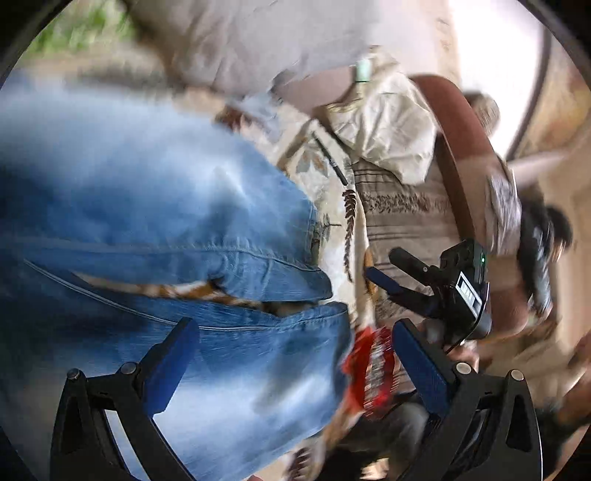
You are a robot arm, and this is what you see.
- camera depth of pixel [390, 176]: 58.0 cm
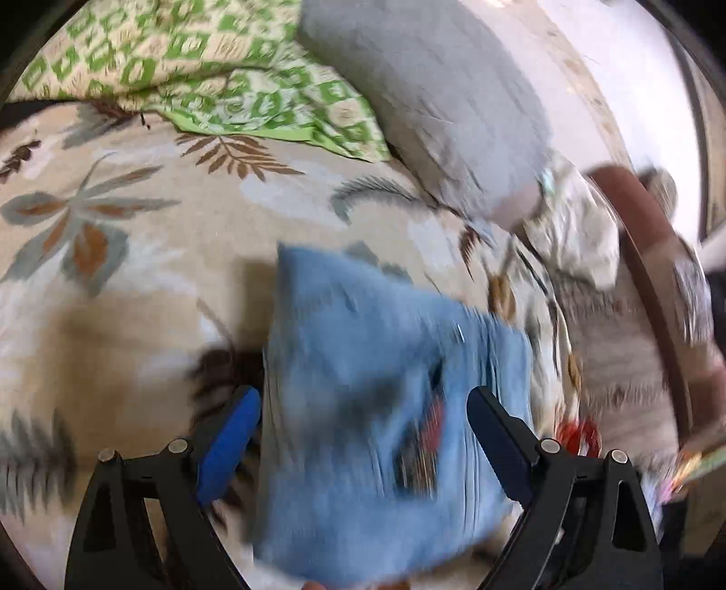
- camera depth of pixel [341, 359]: 13.0 cm
